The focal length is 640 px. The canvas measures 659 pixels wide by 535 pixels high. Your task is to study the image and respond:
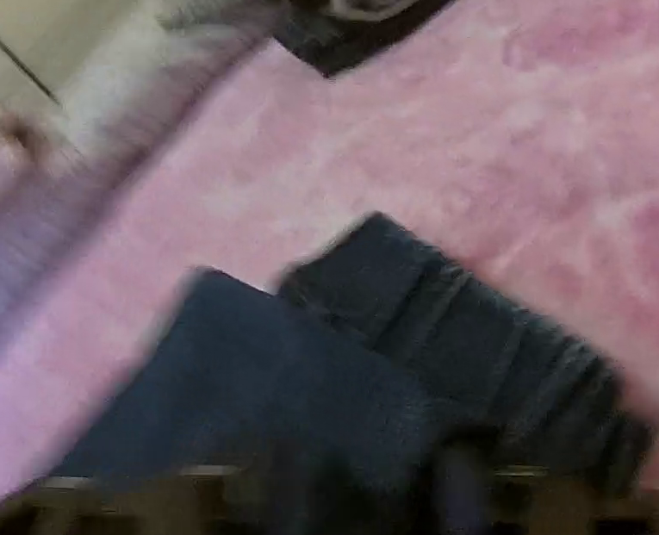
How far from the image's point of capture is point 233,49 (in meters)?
0.758

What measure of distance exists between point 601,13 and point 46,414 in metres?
0.519

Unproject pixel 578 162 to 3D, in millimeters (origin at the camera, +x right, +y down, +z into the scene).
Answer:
(103, -44, 249)

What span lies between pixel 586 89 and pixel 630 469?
20.3cm

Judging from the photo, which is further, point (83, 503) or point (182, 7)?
point (182, 7)

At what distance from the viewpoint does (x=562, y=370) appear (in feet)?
0.500

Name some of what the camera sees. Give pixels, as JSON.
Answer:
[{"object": "blue pants", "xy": [364, 357]}]

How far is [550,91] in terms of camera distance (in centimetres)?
29.9

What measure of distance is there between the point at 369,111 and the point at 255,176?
0.119m

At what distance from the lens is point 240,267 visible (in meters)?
0.424

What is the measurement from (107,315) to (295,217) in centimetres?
23.4

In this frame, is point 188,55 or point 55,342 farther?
point 188,55

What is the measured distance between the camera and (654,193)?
20.7 cm

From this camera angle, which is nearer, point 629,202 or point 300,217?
point 629,202

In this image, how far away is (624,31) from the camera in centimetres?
28.7

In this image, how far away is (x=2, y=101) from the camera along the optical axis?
186.8 cm

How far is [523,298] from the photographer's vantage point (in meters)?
0.223

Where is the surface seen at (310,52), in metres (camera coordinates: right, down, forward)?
(-0.017, -0.179, 0.513)
